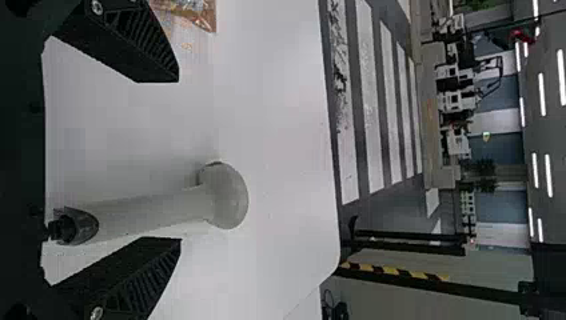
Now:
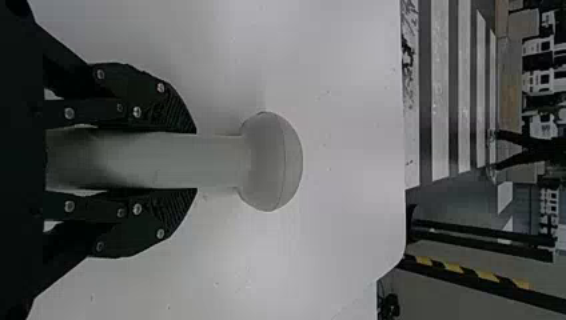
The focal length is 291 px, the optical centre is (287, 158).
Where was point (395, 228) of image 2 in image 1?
[331, 241]
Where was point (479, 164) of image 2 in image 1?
[409, 175]
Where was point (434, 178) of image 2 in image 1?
[371, 190]
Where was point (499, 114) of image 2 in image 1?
[422, 129]
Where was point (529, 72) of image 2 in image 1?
[442, 93]
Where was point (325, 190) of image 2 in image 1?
[273, 216]
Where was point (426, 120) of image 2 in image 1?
[360, 139]
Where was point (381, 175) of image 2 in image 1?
[316, 199]
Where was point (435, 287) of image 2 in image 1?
[378, 290]
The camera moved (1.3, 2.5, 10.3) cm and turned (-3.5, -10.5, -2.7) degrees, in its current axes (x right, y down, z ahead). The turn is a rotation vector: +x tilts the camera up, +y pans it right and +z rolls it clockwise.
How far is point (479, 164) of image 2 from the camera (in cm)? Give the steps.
Match in image 1: (409, 175)
Lens distortion: small
With the camera's turn undone = (409, 175) rotated by (3.5, 10.5, 2.7) degrees = (477, 166)
Shift in x = 477 - 479 = -2 px, too small to triangulate
Estimated depth ≈ 424.1 cm
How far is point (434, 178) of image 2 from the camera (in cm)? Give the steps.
Match in image 1: (371, 190)
Lens distortion: small
With the camera's turn undone = (371, 190) rotated by (3.5, 10.5, 2.7) degrees = (431, 179)
Shift in x = 431 - 434 = -3 px, too small to triangulate
Estimated depth ≈ 284.9 cm
